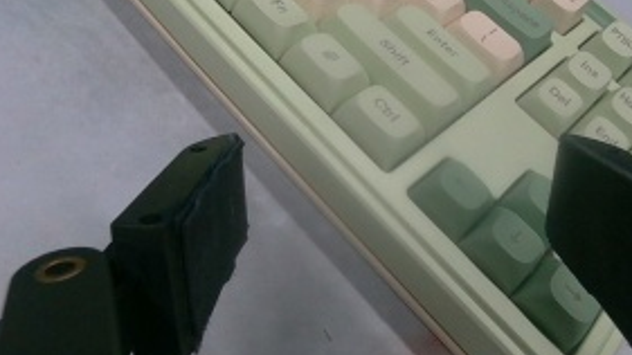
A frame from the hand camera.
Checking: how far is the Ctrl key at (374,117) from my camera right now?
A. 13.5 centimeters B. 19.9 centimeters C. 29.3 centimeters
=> A
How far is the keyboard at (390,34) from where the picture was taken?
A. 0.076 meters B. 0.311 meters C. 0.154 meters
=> C
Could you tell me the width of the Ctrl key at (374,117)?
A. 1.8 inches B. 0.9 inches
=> B
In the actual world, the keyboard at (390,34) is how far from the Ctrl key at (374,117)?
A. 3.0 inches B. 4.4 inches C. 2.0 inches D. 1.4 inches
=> D
